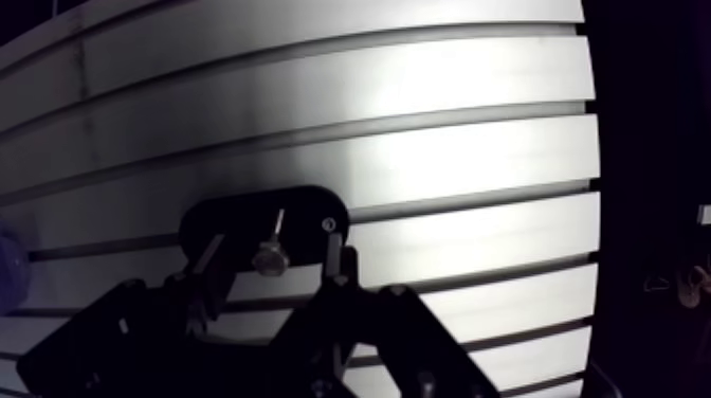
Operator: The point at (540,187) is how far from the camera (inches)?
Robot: Estimated at 9.3 inches.
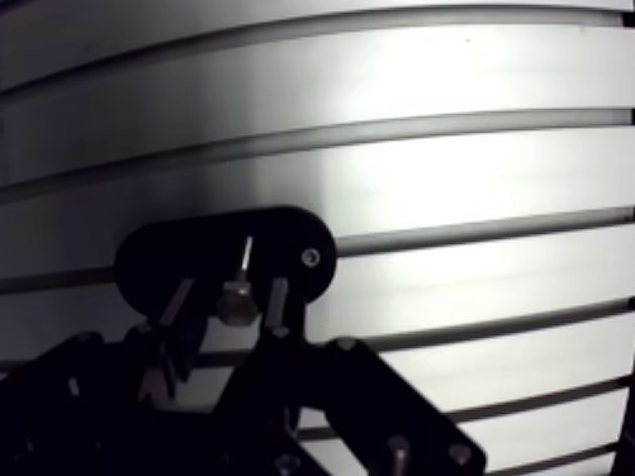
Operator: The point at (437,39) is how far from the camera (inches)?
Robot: Estimated at 7.7 inches.
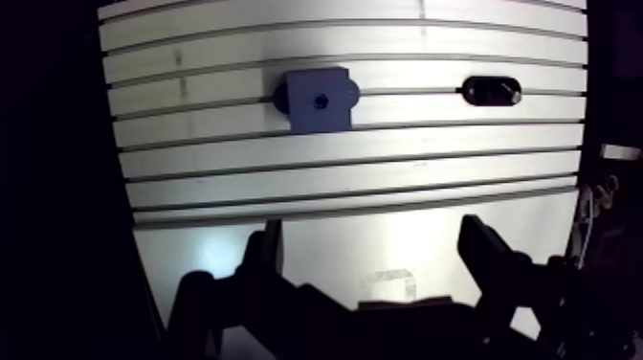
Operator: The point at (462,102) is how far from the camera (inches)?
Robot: Estimated at 19.9 inches.
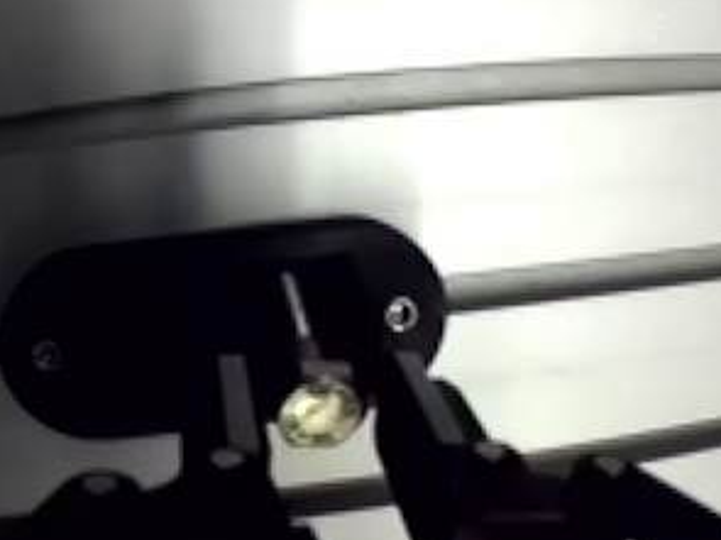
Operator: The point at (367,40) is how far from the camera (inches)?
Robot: Estimated at 8.3 inches.
